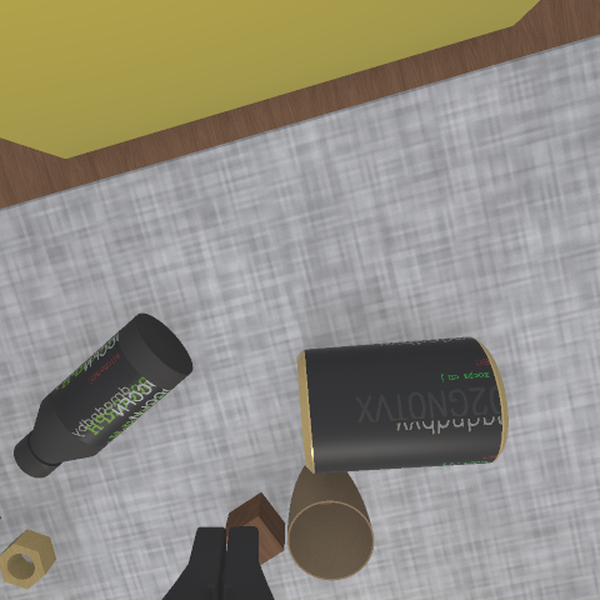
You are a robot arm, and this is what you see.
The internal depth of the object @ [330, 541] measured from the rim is 64 millimeters.
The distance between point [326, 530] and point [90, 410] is 171 millimeters.
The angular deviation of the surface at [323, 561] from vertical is 2°.
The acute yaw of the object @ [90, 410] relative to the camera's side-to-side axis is 41°.
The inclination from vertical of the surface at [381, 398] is 63°.
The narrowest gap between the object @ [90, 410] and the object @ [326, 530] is 99 millimeters.
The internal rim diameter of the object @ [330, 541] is 47 millimeters.
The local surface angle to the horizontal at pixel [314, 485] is 87°.
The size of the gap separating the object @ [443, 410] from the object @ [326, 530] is 6 millimeters.
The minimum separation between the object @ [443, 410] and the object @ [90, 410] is 69 millimeters.
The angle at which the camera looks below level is 82°.
